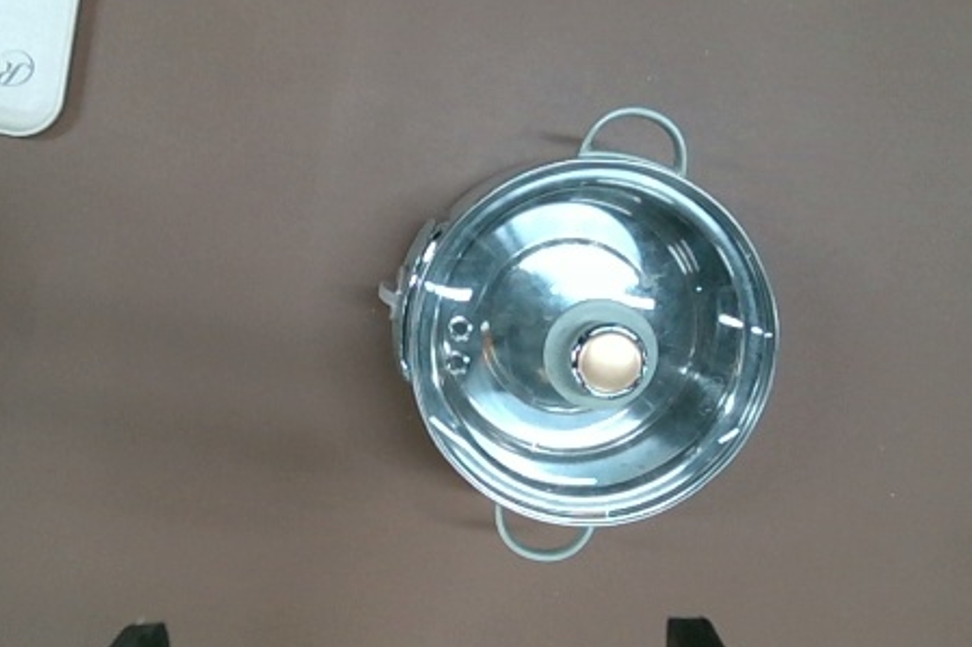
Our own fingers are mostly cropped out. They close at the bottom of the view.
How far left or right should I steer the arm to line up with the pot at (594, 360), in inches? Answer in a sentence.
Seen from the wrist camera, the pot at (594, 360) is offset from the fingertips by 3.3 in right.
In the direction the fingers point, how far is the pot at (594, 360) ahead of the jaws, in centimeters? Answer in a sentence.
The approach-axis offset between the TCP and the pot at (594, 360) is 33.2 cm.
